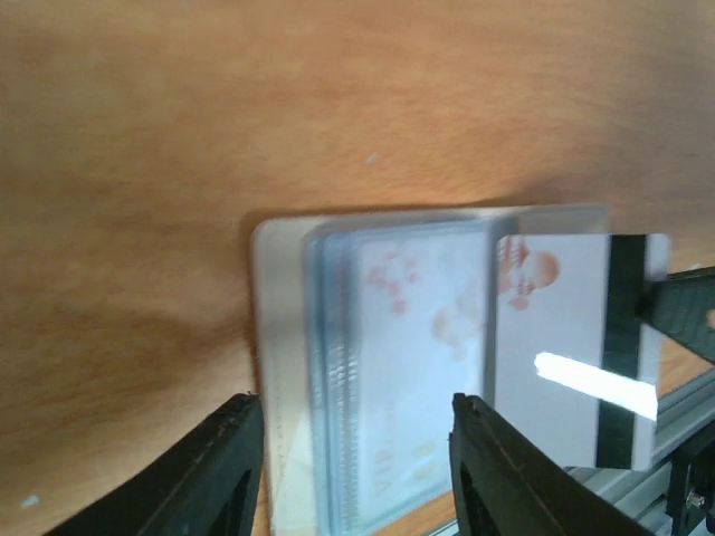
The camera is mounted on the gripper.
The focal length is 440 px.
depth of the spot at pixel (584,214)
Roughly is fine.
19 centimeters
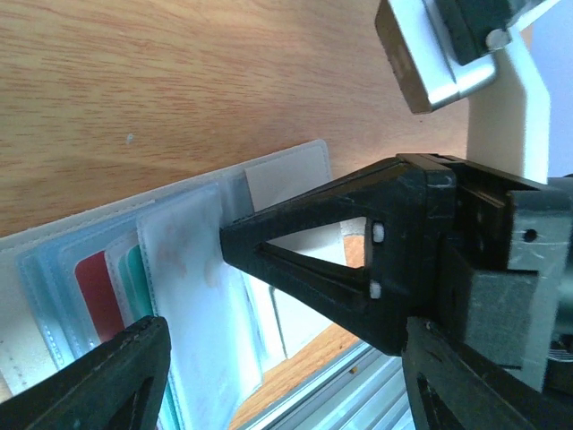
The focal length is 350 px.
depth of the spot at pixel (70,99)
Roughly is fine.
11 centimeters
